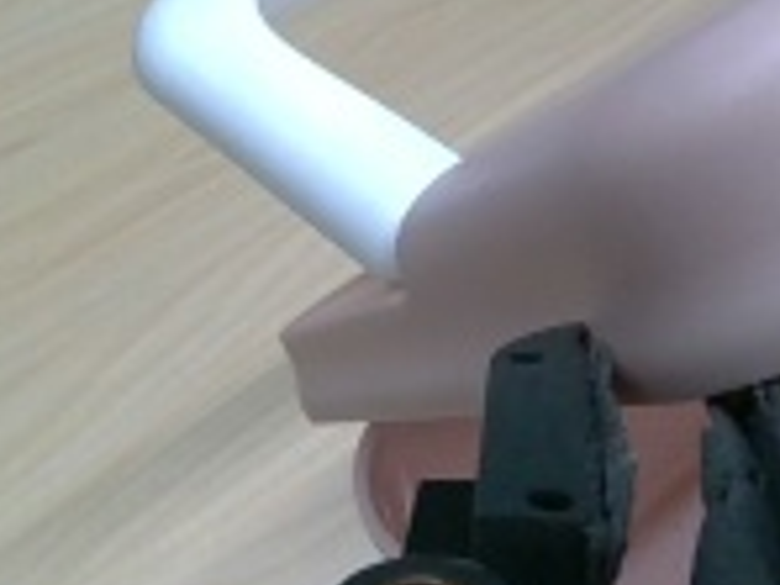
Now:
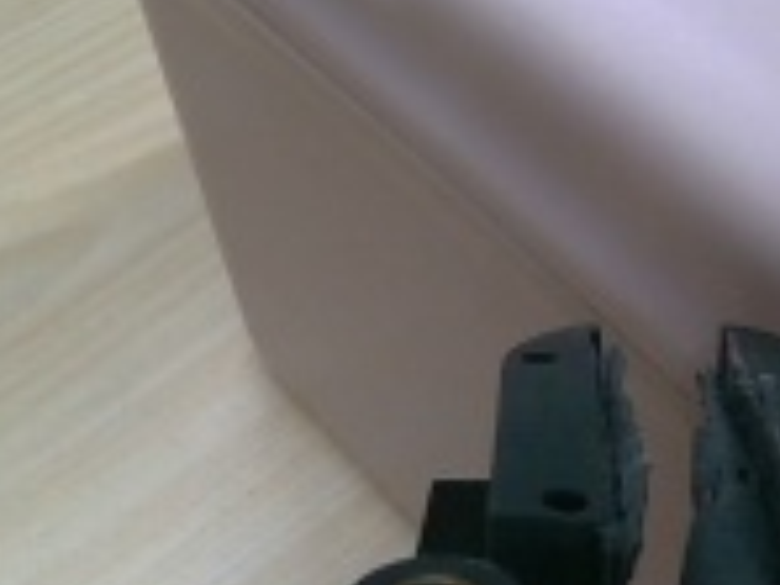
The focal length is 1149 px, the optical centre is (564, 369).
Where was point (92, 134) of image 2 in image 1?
[281, 513]
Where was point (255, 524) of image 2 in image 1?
out of view
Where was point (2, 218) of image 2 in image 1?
out of view
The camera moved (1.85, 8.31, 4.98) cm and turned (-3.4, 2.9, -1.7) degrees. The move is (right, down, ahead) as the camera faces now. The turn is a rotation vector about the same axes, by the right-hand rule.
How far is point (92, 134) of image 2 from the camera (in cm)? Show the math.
Match in image 1: (281, 513)
Lens distortion: small
Without the rotation = (281, 513) rotated by (3.4, -2.9, 1.7) degrees = (217, 436)
Shift in y = 436 - 134 = 302 px
Pixels from centre = 436 - 369 = 67 px
Depth = (focal length * move down - pixels from centre * move ahead) / shift = (1149 * 8.31 - 67 * 4.98) / 302 = (9548.19 - 333.66) / 302 = 9214.53 / 302 = 30.5 cm
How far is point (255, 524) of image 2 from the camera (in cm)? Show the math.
Match in image 1: out of view, so can't triangulate
Depth by eye ~ 24.3 cm
